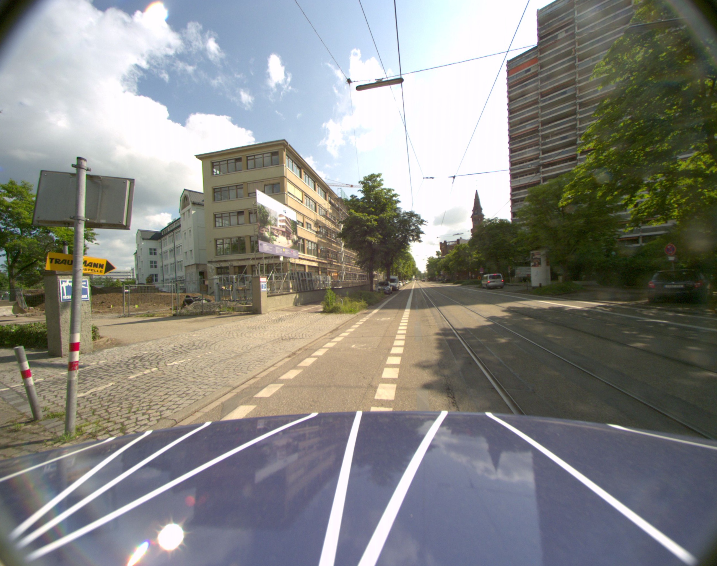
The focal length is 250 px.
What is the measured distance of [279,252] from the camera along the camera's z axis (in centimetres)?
1606

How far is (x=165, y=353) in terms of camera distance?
6.42 m

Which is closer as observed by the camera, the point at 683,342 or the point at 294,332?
the point at 683,342

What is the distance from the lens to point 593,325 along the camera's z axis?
7.43m

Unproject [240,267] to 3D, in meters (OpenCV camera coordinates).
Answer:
(-20.29, -3.16, 42.66)

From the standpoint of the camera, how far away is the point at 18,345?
6.71 meters

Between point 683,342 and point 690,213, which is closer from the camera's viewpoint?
point 683,342

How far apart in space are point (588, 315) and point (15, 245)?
130 feet

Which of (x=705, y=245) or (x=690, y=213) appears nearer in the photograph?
(x=690, y=213)

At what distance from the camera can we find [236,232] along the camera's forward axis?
36241 mm

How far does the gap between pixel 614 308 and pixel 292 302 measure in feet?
54.0

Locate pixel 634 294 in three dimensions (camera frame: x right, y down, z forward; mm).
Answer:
(17792, 584, 16342)

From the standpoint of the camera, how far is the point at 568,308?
11.7 m

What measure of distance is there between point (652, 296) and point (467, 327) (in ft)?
34.5

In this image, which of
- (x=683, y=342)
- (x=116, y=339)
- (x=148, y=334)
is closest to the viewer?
(x=683, y=342)

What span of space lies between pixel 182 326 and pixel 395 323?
29.7ft

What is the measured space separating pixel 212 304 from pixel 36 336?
11164 millimetres

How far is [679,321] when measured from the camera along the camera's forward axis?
7.86 meters

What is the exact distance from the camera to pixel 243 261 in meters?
36.3

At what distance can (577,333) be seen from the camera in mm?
6758

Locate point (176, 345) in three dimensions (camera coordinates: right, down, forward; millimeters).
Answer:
(-5346, 1731, 7356)

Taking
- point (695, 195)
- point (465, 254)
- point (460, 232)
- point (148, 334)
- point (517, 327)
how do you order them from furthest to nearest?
1. point (465, 254)
2. point (460, 232)
3. point (695, 195)
4. point (148, 334)
5. point (517, 327)

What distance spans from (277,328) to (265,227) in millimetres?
7194
